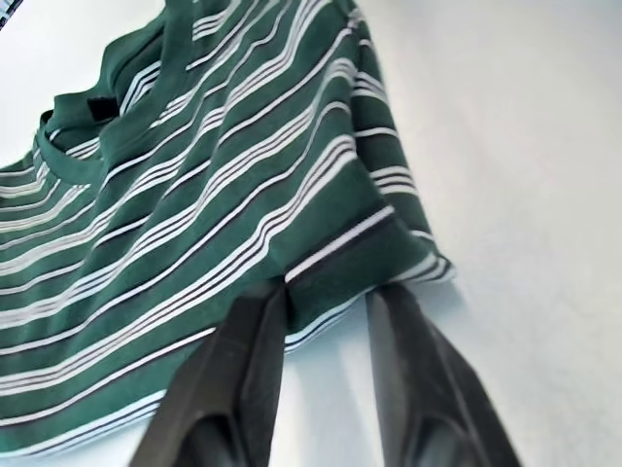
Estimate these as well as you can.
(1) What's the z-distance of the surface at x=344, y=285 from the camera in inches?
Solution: approximately 3.3 inches
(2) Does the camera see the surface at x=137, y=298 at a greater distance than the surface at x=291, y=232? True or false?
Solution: true
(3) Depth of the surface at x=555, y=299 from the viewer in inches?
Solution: approximately 3.8 inches
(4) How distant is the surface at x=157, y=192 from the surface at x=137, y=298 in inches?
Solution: approximately 2.4 inches
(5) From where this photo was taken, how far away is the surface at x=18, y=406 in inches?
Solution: approximately 5.8 inches
